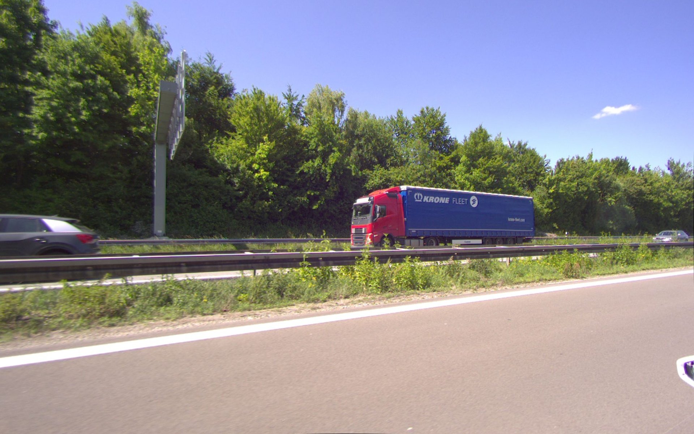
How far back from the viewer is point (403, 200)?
75.4 feet

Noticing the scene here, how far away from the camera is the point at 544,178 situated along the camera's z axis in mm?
49487

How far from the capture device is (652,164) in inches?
2402

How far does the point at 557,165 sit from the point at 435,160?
64.7 ft

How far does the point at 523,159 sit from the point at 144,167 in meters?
51.3

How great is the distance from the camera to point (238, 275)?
7686 mm

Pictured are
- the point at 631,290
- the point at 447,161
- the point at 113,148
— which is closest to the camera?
the point at 631,290

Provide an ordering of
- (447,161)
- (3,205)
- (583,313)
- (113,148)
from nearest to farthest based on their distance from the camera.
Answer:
(583,313) → (3,205) → (113,148) → (447,161)

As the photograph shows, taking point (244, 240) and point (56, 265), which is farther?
point (244, 240)

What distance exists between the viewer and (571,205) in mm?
51547

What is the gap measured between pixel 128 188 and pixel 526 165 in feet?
175

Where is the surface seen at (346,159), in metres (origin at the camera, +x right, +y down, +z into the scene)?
(-0.37, -5.76, 35.46)

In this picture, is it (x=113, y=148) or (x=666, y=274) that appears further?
(x=113, y=148)

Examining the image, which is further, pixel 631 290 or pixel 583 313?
pixel 631 290

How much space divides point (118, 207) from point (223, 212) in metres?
6.84

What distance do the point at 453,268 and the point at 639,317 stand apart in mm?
4093

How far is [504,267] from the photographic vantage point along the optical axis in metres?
9.81

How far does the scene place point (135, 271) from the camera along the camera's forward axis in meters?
5.83

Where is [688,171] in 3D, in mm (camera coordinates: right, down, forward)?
(68401, -9362, 71841)

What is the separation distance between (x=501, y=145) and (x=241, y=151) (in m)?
32.7

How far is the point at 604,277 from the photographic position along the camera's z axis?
9820mm

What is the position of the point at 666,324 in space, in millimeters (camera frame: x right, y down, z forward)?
(4727, 1510, 5311)

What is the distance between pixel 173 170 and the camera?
84.5 ft
